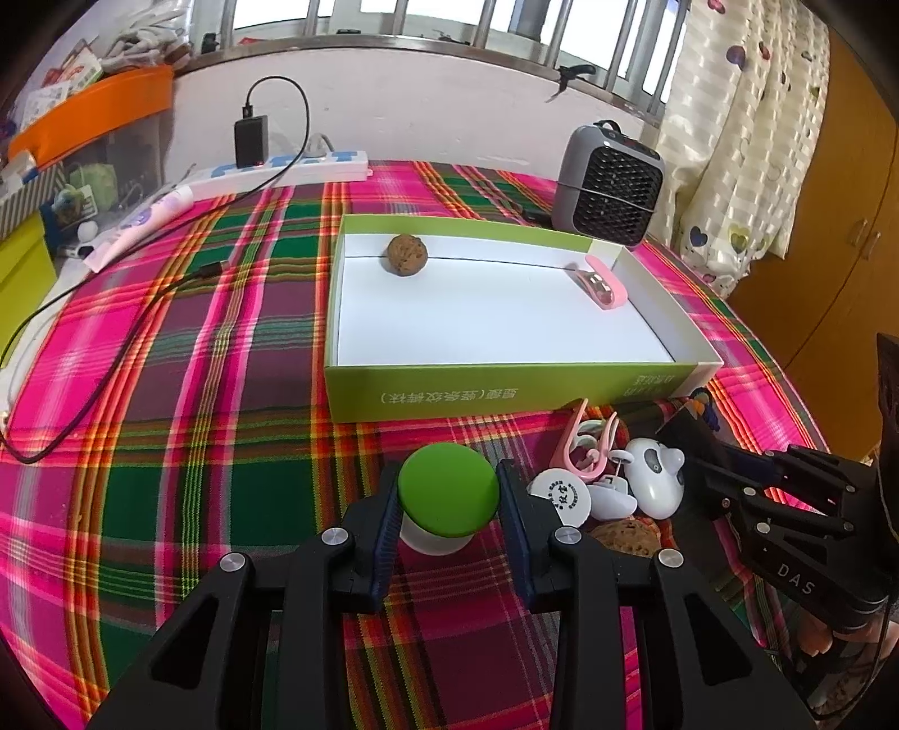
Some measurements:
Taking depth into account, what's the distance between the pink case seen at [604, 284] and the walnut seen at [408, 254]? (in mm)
Somewhere around 148mm.
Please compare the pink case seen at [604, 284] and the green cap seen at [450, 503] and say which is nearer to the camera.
The green cap is nearer the lens.
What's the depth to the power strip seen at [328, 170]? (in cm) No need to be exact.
34cm.
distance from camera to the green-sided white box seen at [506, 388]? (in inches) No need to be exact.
6in or so.
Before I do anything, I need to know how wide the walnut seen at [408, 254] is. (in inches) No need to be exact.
roughly 1in
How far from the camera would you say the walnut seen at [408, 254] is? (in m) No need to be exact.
Approximately 0.21m.
